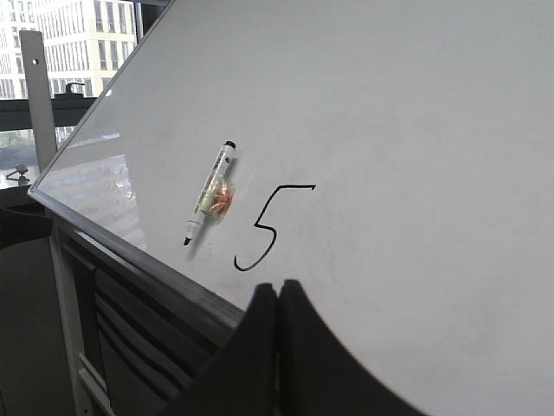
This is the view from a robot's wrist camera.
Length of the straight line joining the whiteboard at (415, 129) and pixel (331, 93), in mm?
125 mm

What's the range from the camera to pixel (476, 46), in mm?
385 mm

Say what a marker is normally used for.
Writing or drawing

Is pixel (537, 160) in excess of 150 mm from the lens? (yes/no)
yes

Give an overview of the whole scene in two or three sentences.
A tilted view shows a large, glossy white surface with a grey edge, holding a white and black marker beside a black handwritten 5. A dark gripper reaches in from the bottom edge. At the upper left, a pale building with many windows can be seen outside.

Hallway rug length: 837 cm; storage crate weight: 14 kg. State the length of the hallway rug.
The hallway rug is 837 cm long.

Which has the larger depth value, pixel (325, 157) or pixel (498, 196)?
pixel (325, 157)

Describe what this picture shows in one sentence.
A black-capped marker lies on a white board next to a handwritten number 5, with a dark gripper at the bottom of the view.

